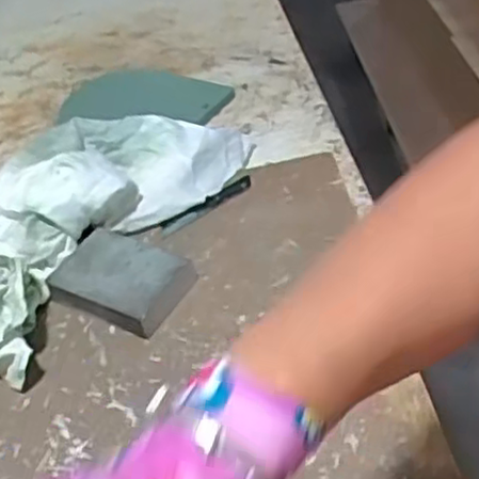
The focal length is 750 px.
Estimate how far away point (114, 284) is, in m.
0.583
